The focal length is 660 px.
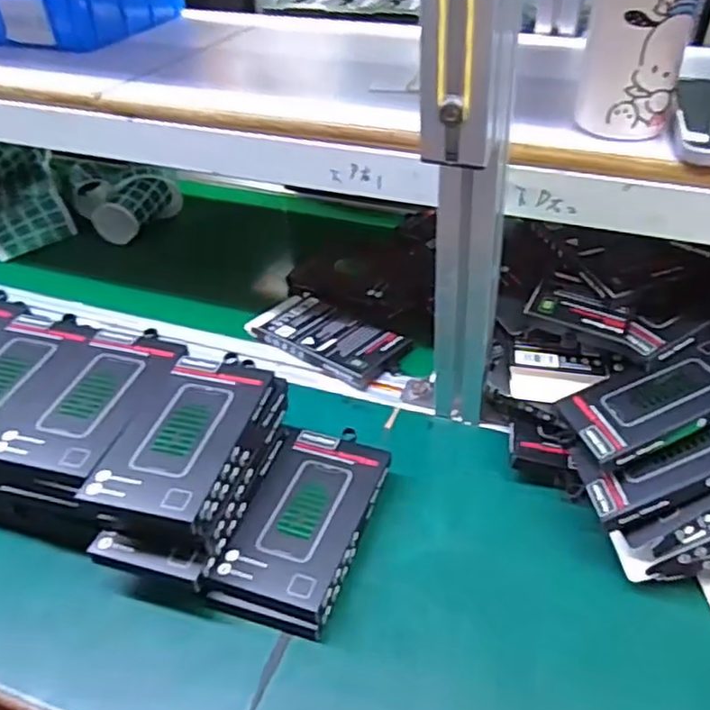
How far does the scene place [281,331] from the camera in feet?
2.117

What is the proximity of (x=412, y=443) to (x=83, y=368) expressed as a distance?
0.260m

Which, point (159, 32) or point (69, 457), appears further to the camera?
point (159, 32)

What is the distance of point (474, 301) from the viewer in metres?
0.482

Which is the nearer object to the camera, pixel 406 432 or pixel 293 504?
pixel 293 504

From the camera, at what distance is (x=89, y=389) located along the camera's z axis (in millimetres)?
495

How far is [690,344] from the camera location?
0.473m

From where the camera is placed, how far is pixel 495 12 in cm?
32.4

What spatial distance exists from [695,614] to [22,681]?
421mm

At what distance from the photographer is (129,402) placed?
1.588ft

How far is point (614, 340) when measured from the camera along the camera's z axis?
18.90 inches

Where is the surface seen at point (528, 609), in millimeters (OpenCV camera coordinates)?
(118, 172, 448)

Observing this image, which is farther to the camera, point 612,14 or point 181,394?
point 181,394

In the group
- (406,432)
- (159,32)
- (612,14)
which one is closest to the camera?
(612,14)

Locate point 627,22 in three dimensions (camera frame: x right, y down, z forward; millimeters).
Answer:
(169, -206, 385)

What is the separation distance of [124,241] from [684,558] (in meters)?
0.679

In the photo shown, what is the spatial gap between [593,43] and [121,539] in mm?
452

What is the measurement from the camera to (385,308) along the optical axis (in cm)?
66.6

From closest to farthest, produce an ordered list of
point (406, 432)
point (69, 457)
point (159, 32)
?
point (69, 457)
point (406, 432)
point (159, 32)

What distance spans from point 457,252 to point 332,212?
17.60 inches

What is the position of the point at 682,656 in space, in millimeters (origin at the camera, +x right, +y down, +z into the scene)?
(207, 190, 411)

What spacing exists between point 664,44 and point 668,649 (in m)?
0.383

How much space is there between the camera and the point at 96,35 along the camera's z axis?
2.136 ft
